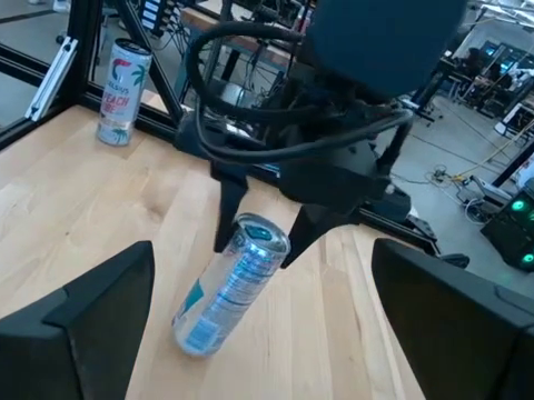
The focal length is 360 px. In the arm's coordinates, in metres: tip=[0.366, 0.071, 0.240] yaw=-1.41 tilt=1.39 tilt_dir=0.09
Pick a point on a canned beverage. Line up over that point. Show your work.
Canned beverage: at (227, 288)
Spot straight below the gripper: below the picture
Error right in the picture ≈ 0.043 m
Error up in the picture ≈ 0.126 m
Picture right, in the arm's axes = (cos(yaw), sin(yaw)) = (cos(-1.41), sin(-1.41)) = (0.160, -0.987)
Picture up, in the arm's axes = (-sin(yaw), cos(yaw)) = (0.987, 0.160)
Move = error right · picture right + error up · picture up = 0.043 · (0.160, -0.987) + 0.126 · (0.987, 0.160) = (0.131, -0.022) m
Goal = tip + move = (0.366, 0.071) + (0.131, -0.022) = (0.497, 0.049) m
Distance to move = √(0.131² + (-0.022)²) = 0.133 m
Lined up to begin with (within 0.02 m)? 0.133 ≥ 0.02, so no
